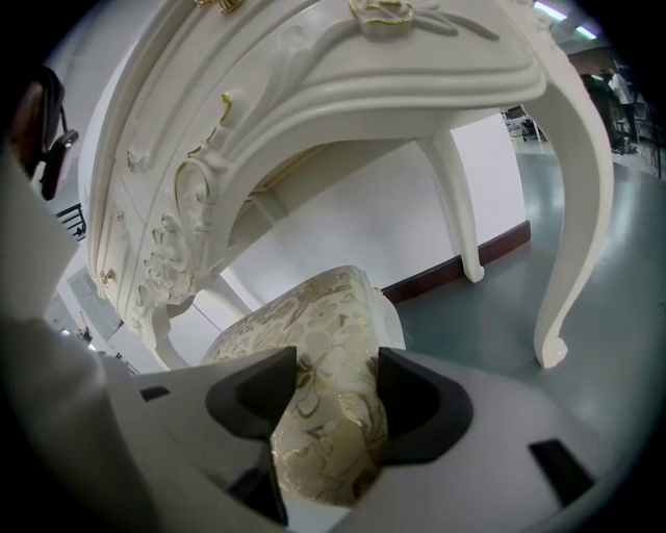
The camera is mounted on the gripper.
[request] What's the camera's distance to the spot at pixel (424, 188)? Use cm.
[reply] It's 42.7 cm away.
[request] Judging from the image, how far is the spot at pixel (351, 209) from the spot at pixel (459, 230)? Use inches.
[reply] About 15.0 in apart.
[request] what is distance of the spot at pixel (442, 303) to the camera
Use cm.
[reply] Roughly 52.0 cm from the viewpoint.
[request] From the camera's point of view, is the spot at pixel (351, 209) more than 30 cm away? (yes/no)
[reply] Yes
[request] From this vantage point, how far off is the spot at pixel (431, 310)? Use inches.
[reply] It's roughly 20.9 in from the lens.
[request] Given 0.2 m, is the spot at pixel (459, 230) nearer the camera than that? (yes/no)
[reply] No
